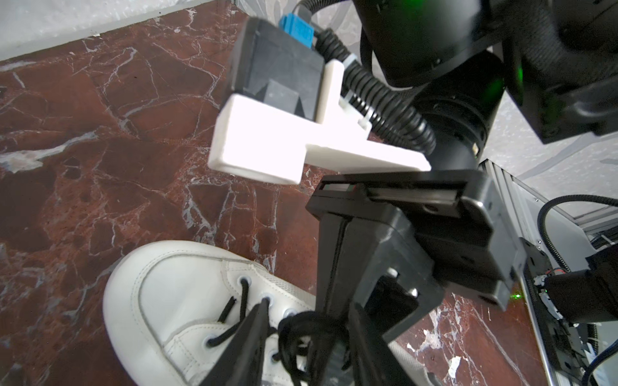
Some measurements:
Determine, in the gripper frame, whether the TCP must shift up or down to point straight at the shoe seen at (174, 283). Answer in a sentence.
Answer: For pointing at the shoe seen at (174, 283), the required vertical shift in the end effector's frame is down.
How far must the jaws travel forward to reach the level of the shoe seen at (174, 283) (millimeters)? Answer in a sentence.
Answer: The along-axis distance from the fingertips to the shoe seen at (174, 283) works out to 41 millimeters.
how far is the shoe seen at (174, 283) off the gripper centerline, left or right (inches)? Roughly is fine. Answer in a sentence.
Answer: Centering the tool tip on the shoe seen at (174, 283) calls for a sideways translation of 3 inches left.
